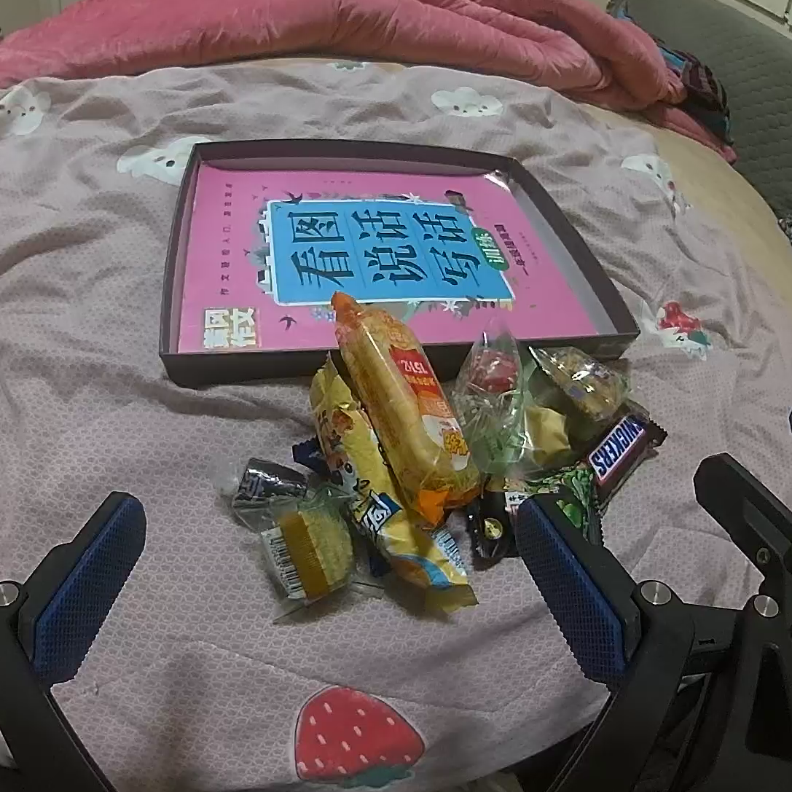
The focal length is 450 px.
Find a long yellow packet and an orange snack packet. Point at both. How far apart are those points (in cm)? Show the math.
Long yellow packet: pixel (426, 558), depth ≈ 16.1 cm
Orange snack packet: pixel (398, 387), depth ≈ 17.1 cm
Gap in the image plane ≈ 6.8 cm
Depth gap = 17.1 − 16.1 = 1.0 cm
Distance = √(gap in the image plane² + depth gap²) = √(6.8² + 1.0²) = 6.9 cm
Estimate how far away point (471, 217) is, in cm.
35.4
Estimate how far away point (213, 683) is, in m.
0.148
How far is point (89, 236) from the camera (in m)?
0.284
